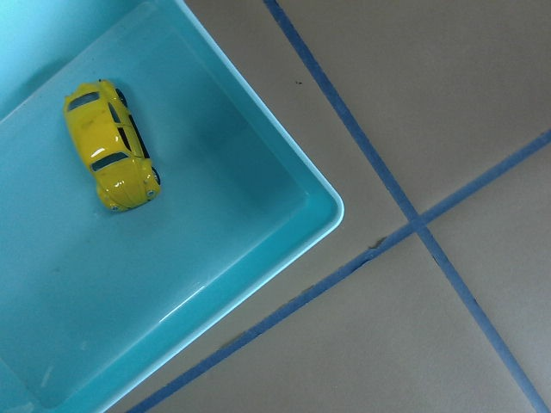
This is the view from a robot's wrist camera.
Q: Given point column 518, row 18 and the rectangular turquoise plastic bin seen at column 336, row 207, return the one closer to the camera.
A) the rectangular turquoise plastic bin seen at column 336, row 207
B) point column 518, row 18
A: A
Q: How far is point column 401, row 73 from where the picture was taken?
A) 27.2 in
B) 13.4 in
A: B
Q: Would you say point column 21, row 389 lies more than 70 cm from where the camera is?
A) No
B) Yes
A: A
